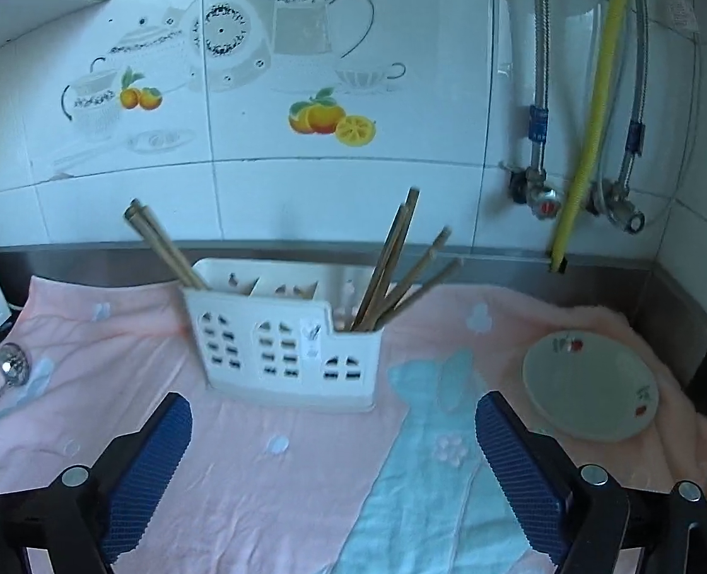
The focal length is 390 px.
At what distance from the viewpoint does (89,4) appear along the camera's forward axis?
0.990 feet

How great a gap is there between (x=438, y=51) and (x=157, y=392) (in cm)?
50.4

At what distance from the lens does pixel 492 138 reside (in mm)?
413

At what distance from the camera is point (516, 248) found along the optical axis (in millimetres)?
486

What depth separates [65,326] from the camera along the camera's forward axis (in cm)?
47.7

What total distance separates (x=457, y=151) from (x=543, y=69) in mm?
145

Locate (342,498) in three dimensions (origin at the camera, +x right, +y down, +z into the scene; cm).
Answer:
(-0.8, 18.9, 31.1)

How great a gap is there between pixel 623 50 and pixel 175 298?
2.144 ft

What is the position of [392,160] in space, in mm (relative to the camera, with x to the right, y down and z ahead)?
(47, -148, 436)

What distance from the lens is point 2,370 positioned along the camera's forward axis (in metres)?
0.364

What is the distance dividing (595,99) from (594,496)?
435 millimetres

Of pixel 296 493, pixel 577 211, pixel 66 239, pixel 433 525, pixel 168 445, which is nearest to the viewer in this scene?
pixel 168 445

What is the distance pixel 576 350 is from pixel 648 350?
0.112 meters

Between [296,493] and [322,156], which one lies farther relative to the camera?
[322,156]

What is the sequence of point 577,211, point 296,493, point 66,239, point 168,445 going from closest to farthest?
point 168,445
point 296,493
point 577,211
point 66,239

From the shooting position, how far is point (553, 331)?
0.471 metres

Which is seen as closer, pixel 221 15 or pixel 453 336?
pixel 221 15

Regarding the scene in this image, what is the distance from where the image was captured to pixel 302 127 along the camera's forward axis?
0.416 metres

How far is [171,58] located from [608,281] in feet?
2.122

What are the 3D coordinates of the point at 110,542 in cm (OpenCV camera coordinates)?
(-4.9, 5.3, 5.5)

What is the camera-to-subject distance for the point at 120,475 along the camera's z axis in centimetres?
6.7

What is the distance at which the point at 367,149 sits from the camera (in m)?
0.429

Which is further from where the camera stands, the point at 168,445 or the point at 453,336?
the point at 453,336
